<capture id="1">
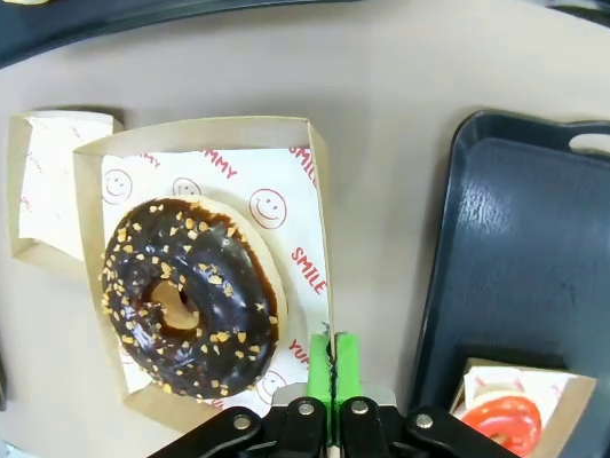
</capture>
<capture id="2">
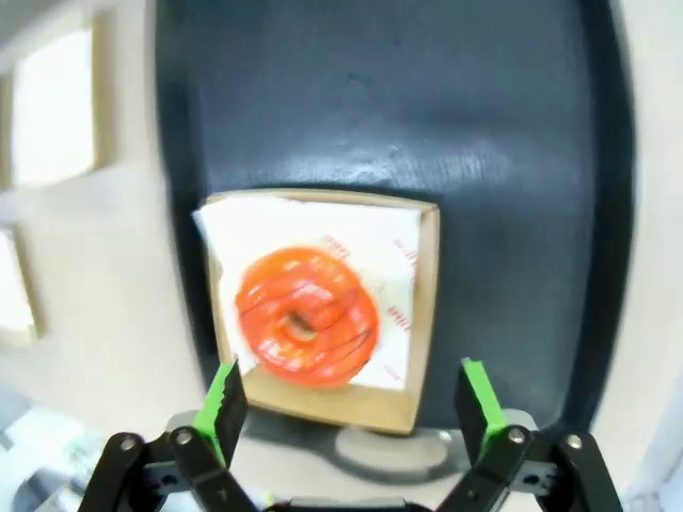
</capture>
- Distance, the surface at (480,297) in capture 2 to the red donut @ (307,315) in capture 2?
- 10.6 centimeters
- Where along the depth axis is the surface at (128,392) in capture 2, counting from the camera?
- 35.2 centimeters
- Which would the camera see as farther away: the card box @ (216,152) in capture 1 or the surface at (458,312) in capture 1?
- the surface at (458,312) in capture 1
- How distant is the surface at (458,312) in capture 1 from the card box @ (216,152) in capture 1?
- 24.9 centimeters
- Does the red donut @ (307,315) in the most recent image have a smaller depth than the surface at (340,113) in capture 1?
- yep
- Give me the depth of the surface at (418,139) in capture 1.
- 30.3 centimeters
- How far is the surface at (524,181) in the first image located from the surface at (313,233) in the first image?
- 22.0 centimeters
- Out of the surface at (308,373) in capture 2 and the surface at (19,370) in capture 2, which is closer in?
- the surface at (308,373) in capture 2
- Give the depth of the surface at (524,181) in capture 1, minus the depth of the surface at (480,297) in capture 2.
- 6.6 centimeters
